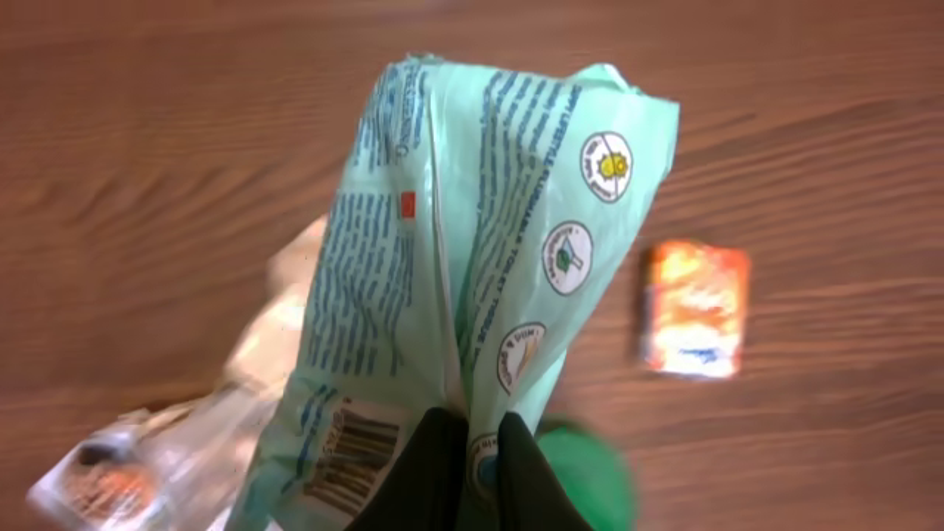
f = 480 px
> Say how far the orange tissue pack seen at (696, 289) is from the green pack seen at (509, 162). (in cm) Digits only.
22.1
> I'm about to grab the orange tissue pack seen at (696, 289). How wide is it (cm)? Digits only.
5.7
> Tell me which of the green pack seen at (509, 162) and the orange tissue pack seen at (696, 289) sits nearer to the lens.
green pack
